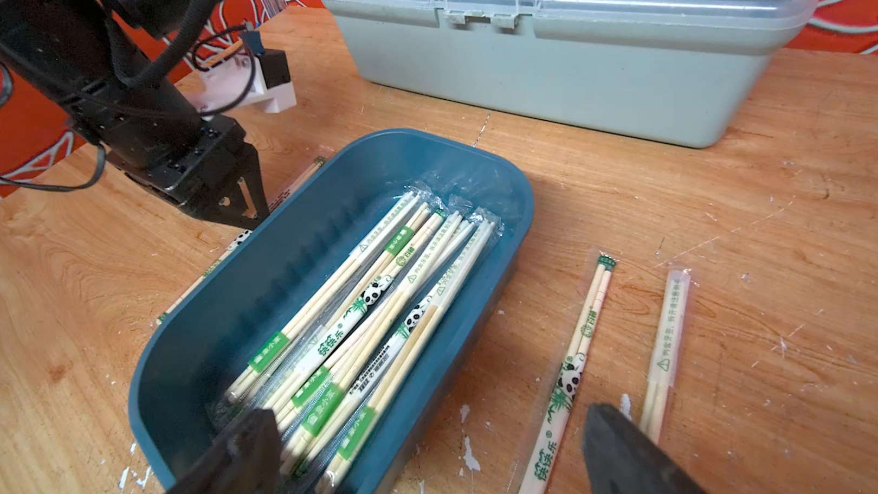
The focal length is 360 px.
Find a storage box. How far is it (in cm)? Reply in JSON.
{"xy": [609, 16], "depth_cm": 26.4}
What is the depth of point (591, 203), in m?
0.304
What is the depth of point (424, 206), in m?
0.324
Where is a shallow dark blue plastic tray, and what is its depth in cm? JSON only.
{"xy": [259, 287], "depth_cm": 27.1}
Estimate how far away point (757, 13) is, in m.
0.225
